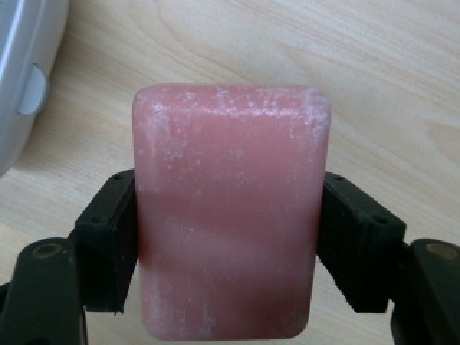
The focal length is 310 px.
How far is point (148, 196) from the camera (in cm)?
8.2
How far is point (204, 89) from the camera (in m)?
0.078
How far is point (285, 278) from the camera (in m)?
0.086
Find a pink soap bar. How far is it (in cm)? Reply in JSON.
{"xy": [230, 140], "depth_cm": 7.7}
